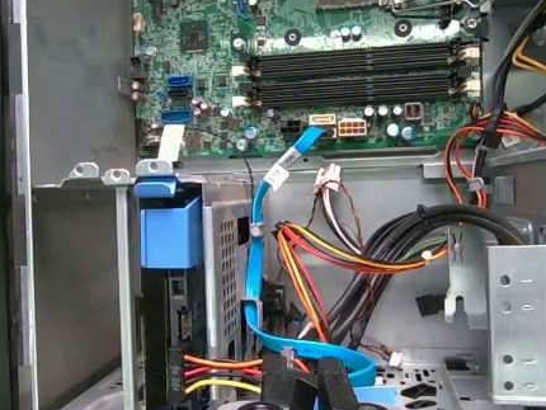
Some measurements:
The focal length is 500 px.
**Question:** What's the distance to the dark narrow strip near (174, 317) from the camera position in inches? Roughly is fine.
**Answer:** 9

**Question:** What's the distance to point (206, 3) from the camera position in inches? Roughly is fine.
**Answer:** 14

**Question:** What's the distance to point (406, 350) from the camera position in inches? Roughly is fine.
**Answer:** 14

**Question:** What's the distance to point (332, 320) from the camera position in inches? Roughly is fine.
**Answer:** 12

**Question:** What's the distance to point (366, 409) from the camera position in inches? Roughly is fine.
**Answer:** 4

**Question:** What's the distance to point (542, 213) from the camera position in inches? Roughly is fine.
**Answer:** 9

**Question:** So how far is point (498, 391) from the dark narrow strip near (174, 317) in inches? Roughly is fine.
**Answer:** 5

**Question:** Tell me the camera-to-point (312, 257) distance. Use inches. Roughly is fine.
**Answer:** 14

